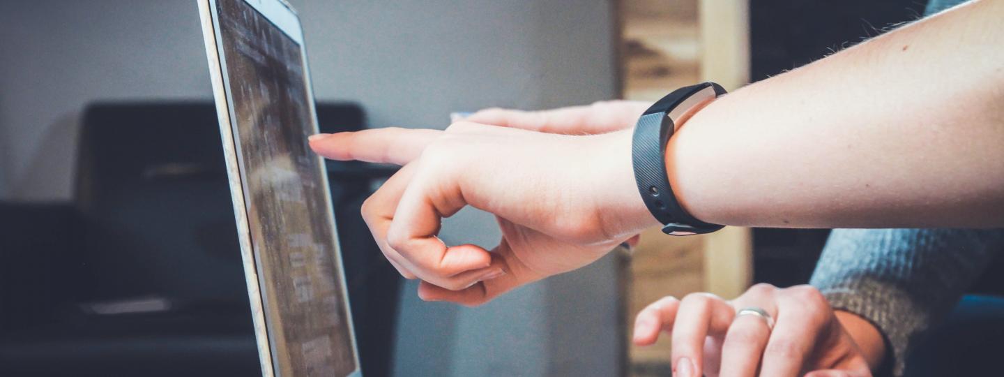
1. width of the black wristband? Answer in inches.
0.6
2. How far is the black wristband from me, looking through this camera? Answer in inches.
14.4
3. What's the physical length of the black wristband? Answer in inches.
2.5
